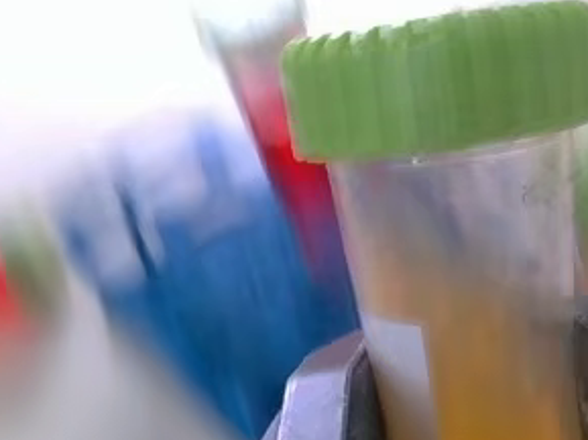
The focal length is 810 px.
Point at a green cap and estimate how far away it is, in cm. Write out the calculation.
Position in the image: (448, 82)
Opposite edges: (433, 18), (456, 149)
Apparent span = sqrt((456 - 433)^2 + (149 - 18)^2) = 133 px
True span: about 1.1 cm
Distance from the camera = focal length * true span / apparent span = 810 * 1.1 / 133 = 6.7 cm
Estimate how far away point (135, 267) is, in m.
0.29
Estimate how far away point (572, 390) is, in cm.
8.8
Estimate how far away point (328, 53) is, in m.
0.07
